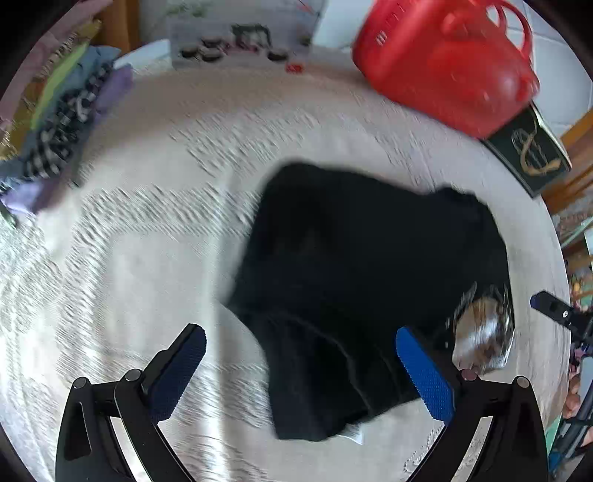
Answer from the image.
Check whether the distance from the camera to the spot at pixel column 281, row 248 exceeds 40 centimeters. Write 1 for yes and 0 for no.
0

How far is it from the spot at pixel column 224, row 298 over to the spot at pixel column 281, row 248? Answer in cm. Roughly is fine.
My estimate is 6 centimeters.

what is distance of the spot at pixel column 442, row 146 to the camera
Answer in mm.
The depth is 309 millimeters.

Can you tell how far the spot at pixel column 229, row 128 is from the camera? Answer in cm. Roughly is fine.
The depth is 22 centimeters.

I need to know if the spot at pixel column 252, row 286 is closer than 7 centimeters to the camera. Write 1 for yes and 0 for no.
0

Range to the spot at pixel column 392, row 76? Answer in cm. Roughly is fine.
Its depth is about 23 centimeters.

